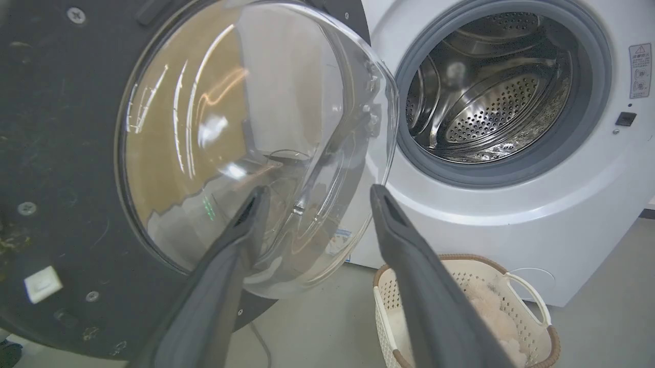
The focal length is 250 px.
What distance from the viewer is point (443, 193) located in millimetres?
534

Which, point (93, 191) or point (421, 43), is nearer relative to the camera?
point (93, 191)

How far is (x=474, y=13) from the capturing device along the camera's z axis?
370mm

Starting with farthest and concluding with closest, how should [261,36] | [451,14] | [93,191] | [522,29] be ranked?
[522,29] > [451,14] > [261,36] > [93,191]

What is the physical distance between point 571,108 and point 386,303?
1.780 ft

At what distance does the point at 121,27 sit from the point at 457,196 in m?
0.571

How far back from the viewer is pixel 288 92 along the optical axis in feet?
0.659

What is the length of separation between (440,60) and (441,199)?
0.452 metres

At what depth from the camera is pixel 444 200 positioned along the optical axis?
1.771 ft

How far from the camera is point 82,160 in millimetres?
144

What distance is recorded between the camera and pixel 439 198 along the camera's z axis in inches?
21.30

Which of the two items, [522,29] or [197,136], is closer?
[197,136]

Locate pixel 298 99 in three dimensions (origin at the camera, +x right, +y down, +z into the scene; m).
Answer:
(-0.023, -0.065, 0.206)

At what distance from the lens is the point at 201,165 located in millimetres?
187

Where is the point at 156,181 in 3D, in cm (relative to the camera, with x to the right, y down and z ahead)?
(-12.0, 0.2, 17.6)

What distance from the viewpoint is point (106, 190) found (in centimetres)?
15.8

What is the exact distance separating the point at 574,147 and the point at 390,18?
15.47 inches

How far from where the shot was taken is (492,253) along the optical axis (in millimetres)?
551

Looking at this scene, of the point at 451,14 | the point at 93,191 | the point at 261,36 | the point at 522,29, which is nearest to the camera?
the point at 93,191

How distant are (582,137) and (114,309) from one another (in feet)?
2.182

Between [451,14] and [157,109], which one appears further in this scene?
[451,14]

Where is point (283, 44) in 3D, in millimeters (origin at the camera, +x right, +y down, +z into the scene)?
(-33, -105, 193)

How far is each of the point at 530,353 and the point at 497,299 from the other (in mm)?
109
